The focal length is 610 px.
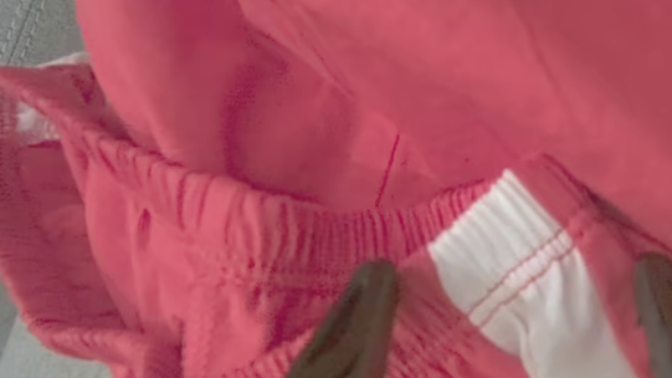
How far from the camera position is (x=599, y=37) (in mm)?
99

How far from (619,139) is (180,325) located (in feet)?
0.331

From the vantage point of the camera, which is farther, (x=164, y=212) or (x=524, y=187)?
(x=164, y=212)

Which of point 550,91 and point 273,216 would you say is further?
point 273,216

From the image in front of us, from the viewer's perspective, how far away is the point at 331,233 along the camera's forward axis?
12.6 centimetres

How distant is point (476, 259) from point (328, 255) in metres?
0.033

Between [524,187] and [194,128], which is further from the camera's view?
[194,128]

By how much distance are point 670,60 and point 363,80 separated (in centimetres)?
5.6

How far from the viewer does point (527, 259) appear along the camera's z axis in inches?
3.94

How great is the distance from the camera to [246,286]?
129mm

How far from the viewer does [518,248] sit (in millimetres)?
100

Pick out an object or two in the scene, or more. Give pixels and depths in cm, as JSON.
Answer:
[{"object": "elastic waistband", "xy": [252, 231], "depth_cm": 12.6}]

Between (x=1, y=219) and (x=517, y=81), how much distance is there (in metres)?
0.151

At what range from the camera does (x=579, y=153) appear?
0.310 ft

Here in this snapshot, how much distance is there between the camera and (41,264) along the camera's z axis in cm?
18.3

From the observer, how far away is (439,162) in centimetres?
12.4

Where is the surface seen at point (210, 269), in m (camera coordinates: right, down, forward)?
(-0.024, 0.016, 0.134)

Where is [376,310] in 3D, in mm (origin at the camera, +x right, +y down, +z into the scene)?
(6, 18, 90)
